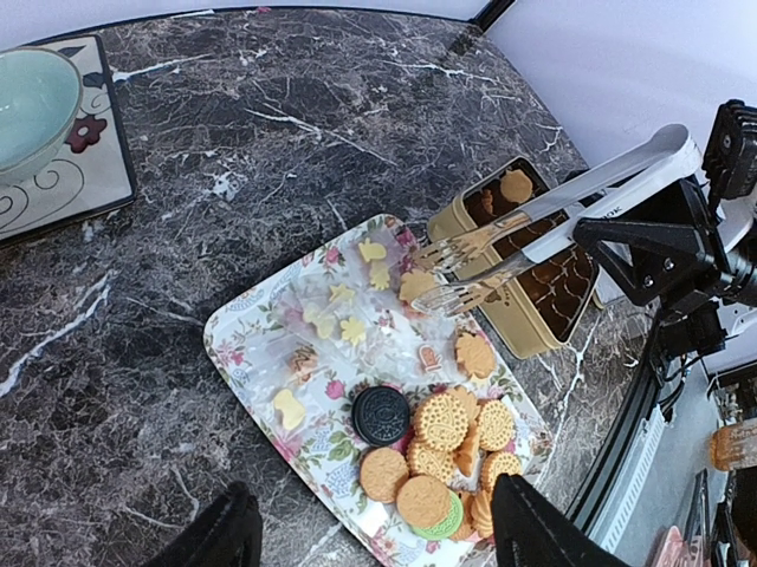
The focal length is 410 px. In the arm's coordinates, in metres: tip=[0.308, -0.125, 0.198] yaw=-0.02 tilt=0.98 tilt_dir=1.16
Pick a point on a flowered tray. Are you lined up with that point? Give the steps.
Flowered tray: pixel (248, 331)
Going straight down, the gripper lands at: (238, 476)
Error right in the image ~ -0.001 m
Error up in the image ~ 0.102 m
Image right, in the arm's axes = (cos(yaw), sin(yaw)) = (cos(-0.02), sin(-0.02)) = (1.000, -0.020)
Image up, in the arm's axes = (-sin(yaw), cos(yaw)) = (0.020, 1.000)
Move = error right * image right + error up * image up = -0.001 * (1.000, -0.020) + 0.102 * (0.020, 1.000) = (0.001, 0.102) m
Target = tip + move = (0.308, -0.125) + (0.001, 0.102) = (0.309, -0.023) m
Length of the move = sqrt(0.001**2 + 0.102**2) = 0.102 m
Lined up (within 0.02 m)? 0.102 >= 0.02, so no
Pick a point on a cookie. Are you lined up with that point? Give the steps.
Cookie: pixel (385, 473)
Going straight down, the gripper lands at: (238, 476)
Error right in the image ~ 0.106 m
Error up in the image ~ 0.005 m
Image right, in the arm's axes = (cos(yaw), sin(yaw)) = (cos(-0.02), sin(-0.02)) = (1.000, -0.020)
Image up, in the arm's axes = (-sin(yaw), cos(yaw)) = (0.020, 1.000)
Move = error right * image right + error up * image up = 0.106 * (1.000, -0.020) + 0.005 * (0.020, 1.000) = (0.106, 0.003) m
Target = tip + move = (0.308, -0.125) + (0.106, 0.003) = (0.414, -0.122) m
Length of the move = sqrt(0.106**2 + 0.003**2) = 0.106 m
Lined up (within 0.02 m)? 0.106 >= 0.02, so no
